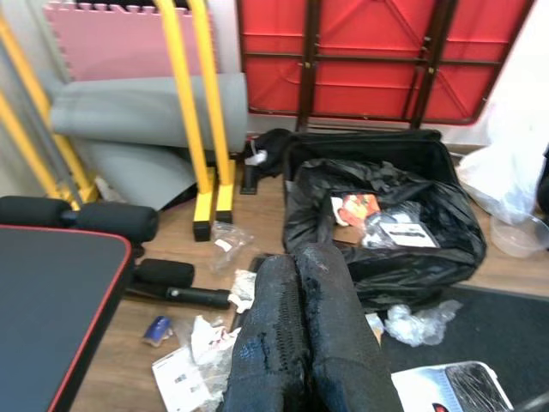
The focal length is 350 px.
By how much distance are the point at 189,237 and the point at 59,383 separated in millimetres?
747

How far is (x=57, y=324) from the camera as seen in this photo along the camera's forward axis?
45.4 centimetres

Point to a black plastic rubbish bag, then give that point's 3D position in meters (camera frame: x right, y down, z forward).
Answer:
(385, 223), at (0.300, 0.051, 0.978)

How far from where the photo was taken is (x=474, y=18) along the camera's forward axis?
3.332 ft

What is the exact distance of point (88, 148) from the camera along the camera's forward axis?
1.083 metres

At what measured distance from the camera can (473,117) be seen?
1.220m

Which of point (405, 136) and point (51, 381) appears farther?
point (405, 136)

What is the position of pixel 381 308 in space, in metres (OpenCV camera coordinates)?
(0.261, 0.262, 0.885)

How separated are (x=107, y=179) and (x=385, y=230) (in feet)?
2.875

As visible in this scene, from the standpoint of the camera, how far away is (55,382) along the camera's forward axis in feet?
1.331

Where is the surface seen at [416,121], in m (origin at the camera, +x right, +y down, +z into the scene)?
(0.476, -0.291, 1.201)

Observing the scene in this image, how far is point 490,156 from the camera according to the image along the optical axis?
3.908 feet

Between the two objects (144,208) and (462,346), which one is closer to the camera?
(144,208)

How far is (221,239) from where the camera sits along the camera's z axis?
1087 millimetres

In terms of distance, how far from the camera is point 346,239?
0.938 metres

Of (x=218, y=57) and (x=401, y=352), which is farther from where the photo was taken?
(x=218, y=57)

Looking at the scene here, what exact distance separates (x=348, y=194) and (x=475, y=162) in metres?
0.533

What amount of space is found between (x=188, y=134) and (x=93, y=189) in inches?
18.22
